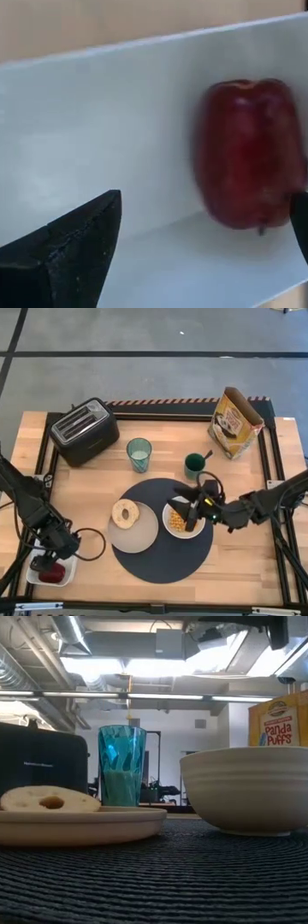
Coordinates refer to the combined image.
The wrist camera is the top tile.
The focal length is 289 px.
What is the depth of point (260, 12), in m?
0.190
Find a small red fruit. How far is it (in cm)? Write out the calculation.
Position in the image: (252, 152)
Edges: (193, 165), (302, 147)
Apparent size = √((302 - 193)² + (165 - 147)²) = 110 px
Real size ≈ 6.4 cm
Depth = focal length × real size / apparent size = 289 × 6.4 / 110 = 16.8 cm
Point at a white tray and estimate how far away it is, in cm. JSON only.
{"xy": [68, 129], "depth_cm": 16.4}
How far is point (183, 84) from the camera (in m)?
0.179
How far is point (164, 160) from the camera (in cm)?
19.5
